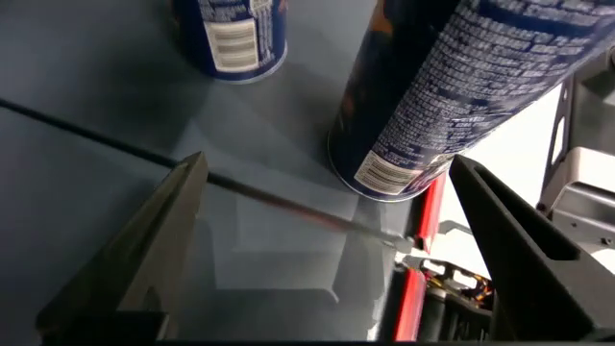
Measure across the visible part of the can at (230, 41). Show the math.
Real span ≈ 6.2 cm
Endpoints: (181, 41), (285, 41)
Span in pixels = 285 - 181 = 104 px
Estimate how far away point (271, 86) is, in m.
0.200
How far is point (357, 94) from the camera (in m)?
0.131
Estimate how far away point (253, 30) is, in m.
0.164
